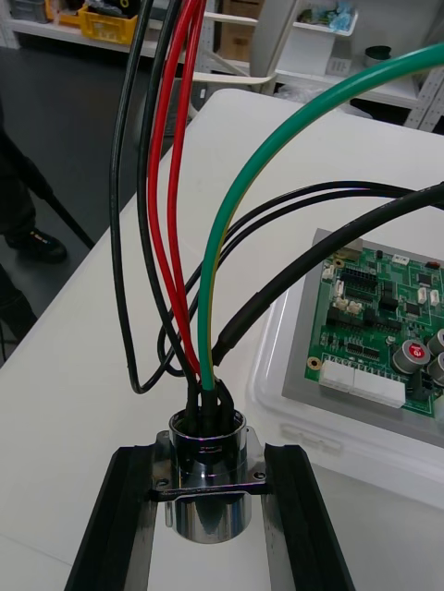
In this picture, how far from the camera is the spot at pixel (88, 452) in cm? Return JSON. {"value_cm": 33.0}
How much farther from the camera is the spot at pixel (37, 296) than the spot at pixel (403, 268) in cm? Return JSON. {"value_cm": 108.5}
Estimate how far from the lens the spot at pixel (247, 571) is. In cm, please. Return JSON. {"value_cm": 27.7}
Judging by depth only, is the spot at pixel (325, 278) nearer to the viewer than the spot at pixel (104, 125)? Return JSON. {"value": true}
Depth reading at the spot at pixel (77, 110) in cm? Return JSON. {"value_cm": 231.8}
